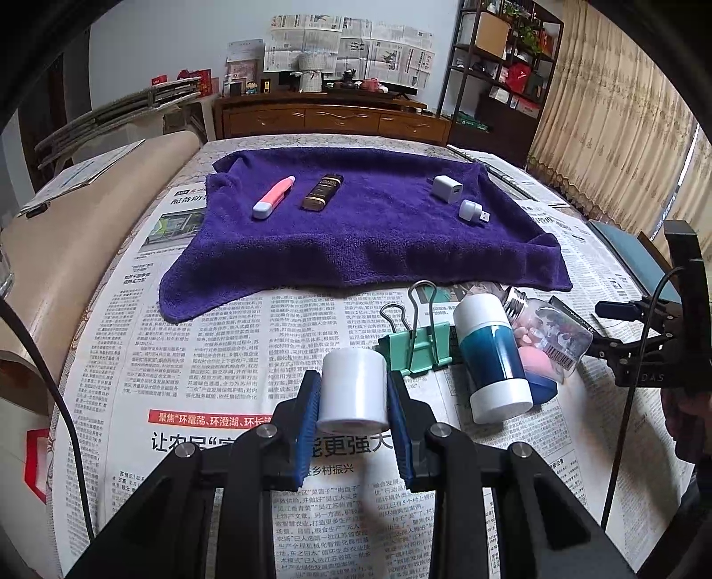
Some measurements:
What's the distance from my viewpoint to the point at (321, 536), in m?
The camera sees the point at (321, 536) at a depth of 0.094 m.

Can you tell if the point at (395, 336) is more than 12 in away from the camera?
nope

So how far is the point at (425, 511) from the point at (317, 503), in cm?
The point at (425, 511) and the point at (317, 503) are 5.4 cm apart.

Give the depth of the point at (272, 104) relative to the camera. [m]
The distance between the lens and the point at (272, 104) is 1.489 m.

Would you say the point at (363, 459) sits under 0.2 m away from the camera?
yep

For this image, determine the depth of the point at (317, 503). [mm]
In this image, the depth of the point at (317, 503) is roughly 105 mm.

